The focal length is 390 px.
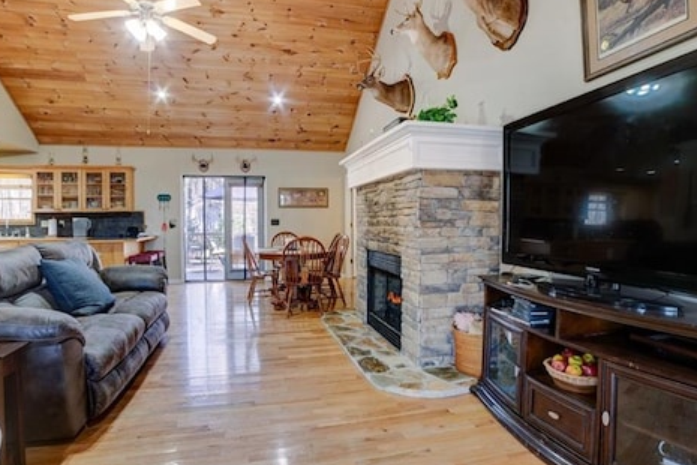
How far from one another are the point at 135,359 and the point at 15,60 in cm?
509

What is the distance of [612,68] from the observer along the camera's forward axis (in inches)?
83.7

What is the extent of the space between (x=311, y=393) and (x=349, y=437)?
0.56 metres

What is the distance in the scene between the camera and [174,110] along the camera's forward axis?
20.4 feet

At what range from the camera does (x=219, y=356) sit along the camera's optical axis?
10.9 ft

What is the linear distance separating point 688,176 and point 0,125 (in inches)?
307

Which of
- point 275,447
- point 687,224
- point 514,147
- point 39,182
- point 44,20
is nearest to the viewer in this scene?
point 687,224

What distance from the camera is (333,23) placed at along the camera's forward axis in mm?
5167

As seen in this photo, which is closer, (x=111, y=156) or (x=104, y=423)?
(x=104, y=423)

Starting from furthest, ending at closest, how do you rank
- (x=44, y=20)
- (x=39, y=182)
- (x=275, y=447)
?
(x=39, y=182) > (x=44, y=20) > (x=275, y=447)

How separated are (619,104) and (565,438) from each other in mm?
1628

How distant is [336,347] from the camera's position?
3.56m

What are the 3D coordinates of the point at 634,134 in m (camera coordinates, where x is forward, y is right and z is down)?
(1.77, 1.30, -0.45)

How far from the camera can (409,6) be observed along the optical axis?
4561mm

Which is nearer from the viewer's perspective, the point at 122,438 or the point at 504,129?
the point at 122,438

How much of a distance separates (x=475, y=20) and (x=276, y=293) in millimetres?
3857

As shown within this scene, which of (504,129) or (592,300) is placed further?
(504,129)

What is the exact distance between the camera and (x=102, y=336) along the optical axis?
2.40 m

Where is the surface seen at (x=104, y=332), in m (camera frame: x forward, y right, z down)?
(2.47, -1.58, 0.64)

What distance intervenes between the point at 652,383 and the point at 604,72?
1.64 m

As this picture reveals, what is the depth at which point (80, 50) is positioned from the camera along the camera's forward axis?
5.06 meters

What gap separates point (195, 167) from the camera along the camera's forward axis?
7.21m

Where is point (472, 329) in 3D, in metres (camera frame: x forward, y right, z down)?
(2.88, 0.91, 0.70)
